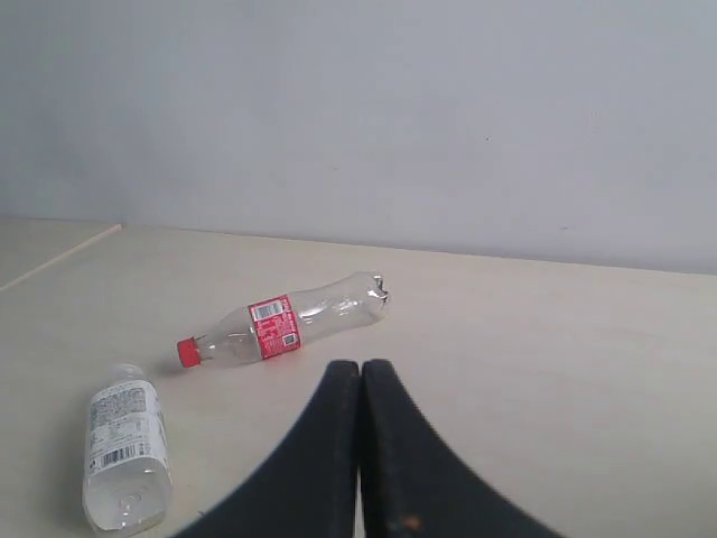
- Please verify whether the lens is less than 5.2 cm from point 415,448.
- no
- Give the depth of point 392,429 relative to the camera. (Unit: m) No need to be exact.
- The distance from the camera to point 392,429 is 0.09 m.
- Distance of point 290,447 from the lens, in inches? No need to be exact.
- The camera is separated from point 290,447 by 3 in.
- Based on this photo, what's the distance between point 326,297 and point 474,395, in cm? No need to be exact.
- Going straight from point 326,297 to point 474,395 covers 21 cm.
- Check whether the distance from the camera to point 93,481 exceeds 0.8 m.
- no
